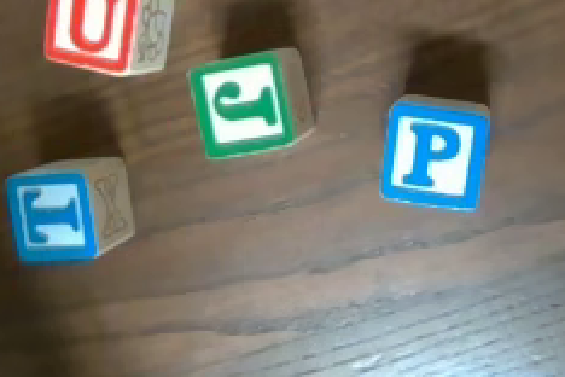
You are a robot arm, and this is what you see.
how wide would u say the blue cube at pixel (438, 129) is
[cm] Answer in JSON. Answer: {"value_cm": 3.0}
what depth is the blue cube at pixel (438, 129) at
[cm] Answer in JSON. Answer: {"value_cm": 23.7}
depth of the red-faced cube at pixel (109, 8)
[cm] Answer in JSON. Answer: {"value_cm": 24.7}
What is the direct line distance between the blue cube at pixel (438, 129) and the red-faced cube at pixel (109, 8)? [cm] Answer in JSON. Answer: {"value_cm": 11.0}
